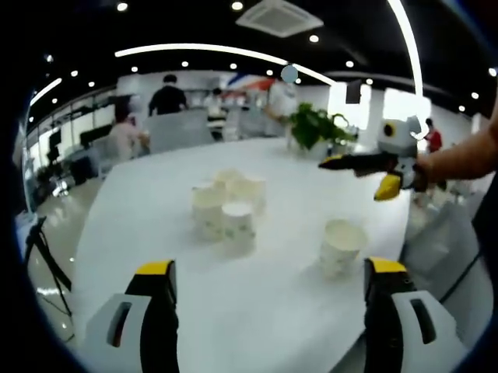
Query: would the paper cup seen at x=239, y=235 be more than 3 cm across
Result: yes
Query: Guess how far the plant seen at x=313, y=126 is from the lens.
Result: I'd estimate 74.8 cm.
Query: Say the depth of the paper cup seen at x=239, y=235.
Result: Roughly 25.5 cm.
